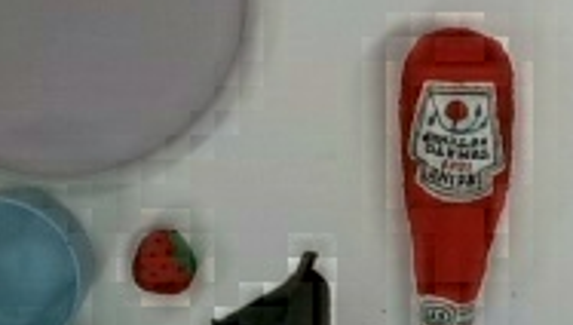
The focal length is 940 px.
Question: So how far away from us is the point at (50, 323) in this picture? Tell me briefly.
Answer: Depth: 60 centimetres.

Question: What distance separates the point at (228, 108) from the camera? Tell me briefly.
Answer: Looks like 61 centimetres.

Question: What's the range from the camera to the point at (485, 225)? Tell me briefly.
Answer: Looks like 55 centimetres.

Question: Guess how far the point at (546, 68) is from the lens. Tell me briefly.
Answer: 60 centimetres from the camera.

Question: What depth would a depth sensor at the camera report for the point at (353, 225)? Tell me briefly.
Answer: I'd estimate 61 centimetres.

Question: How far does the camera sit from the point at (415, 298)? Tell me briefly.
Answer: Somewhere near 60 centimetres.

